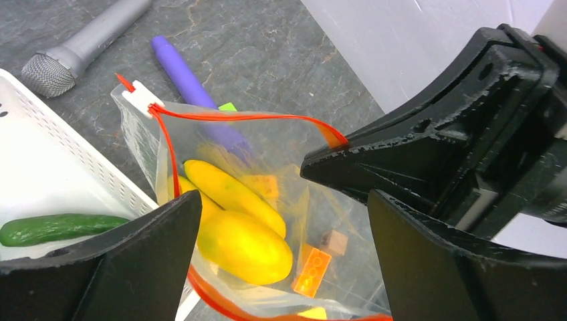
(1) Tell me whether the dark-green cucumber seen at (61, 227) or the grey microphone seen at (80, 47) is closer to the end effector's fingertips.
Solution: the dark-green cucumber
(2) need to line the fingers up with the white basket seen at (73, 144), which way, left or right?
Solution: left
(3) How far should the end effector advance along its axis to be level with the white basket seen at (73, 144)?
Solution: ~0.120 metres
